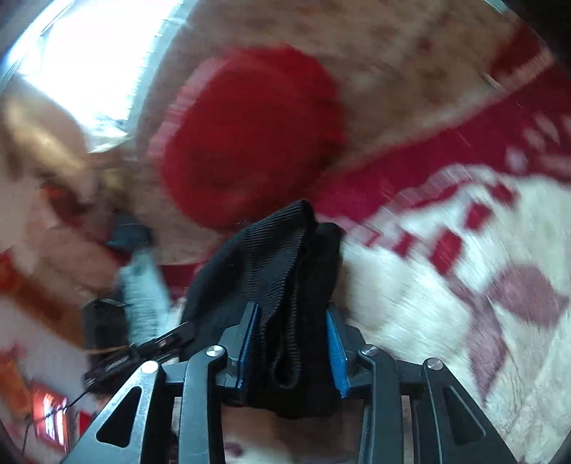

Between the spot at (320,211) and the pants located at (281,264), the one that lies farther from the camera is the spot at (320,211).
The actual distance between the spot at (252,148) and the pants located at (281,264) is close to 23.2 cm.
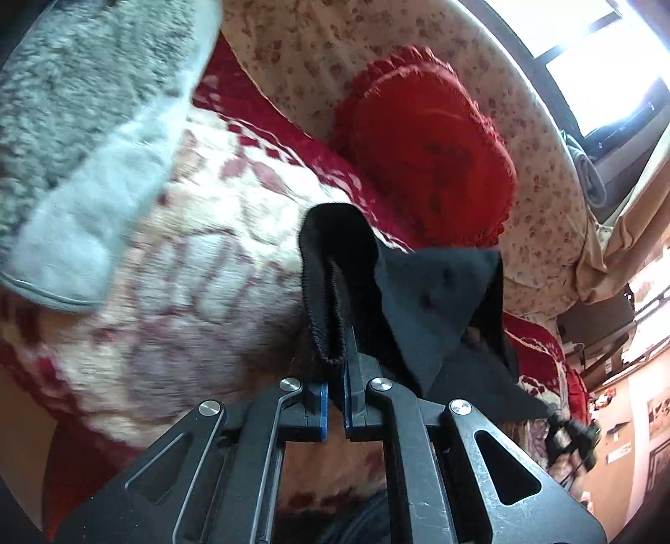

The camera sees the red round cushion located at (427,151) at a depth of 37.0 cm.
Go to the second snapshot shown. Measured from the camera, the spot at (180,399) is 11.3 cm away.
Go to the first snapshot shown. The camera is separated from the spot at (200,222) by 46.5 cm.
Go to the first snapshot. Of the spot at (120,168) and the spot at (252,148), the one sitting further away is the spot at (120,168).
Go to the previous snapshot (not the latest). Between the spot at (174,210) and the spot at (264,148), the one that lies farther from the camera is the spot at (174,210).
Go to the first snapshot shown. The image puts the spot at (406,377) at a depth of 6.7 cm.
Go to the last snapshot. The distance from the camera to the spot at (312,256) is 10.8 cm.
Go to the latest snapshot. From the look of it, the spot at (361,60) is 39.5 cm from the camera.
